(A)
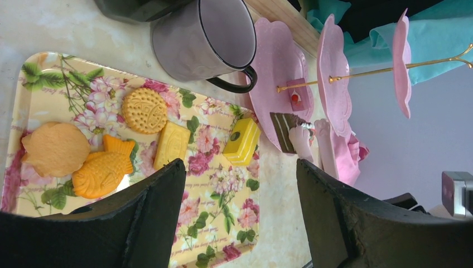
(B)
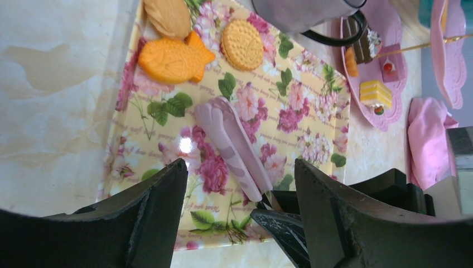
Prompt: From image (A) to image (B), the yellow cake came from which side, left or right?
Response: Left

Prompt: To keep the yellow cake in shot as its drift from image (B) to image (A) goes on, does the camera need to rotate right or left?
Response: Left

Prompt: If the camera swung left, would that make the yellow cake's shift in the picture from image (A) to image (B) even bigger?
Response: Yes

